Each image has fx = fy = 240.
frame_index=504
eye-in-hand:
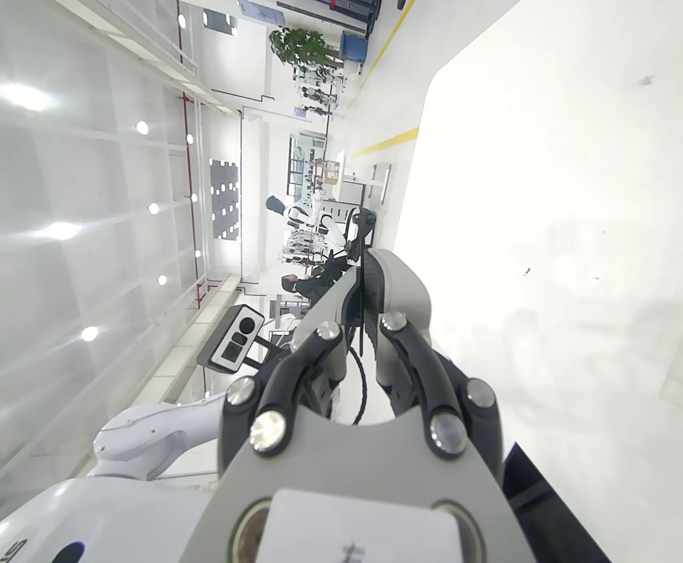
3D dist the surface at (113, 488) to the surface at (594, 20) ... 0.873 m.
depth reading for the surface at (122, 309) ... 4.598 m.
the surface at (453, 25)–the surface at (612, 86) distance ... 2.349 m.
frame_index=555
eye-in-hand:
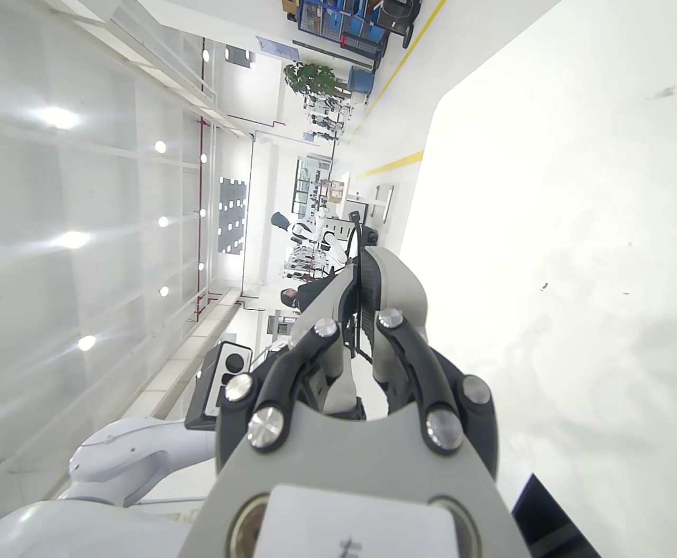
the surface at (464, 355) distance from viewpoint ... 0.410 m.
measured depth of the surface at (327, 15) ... 4.050 m.
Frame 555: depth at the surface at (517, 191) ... 0.351 m.
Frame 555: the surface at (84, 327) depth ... 3.932 m.
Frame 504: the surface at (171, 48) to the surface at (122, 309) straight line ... 5.447 m.
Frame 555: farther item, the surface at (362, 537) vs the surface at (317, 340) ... The surface at (317, 340).
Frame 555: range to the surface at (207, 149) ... 6.820 m.
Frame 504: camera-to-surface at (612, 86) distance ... 0.239 m.
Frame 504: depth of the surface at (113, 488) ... 0.348 m.
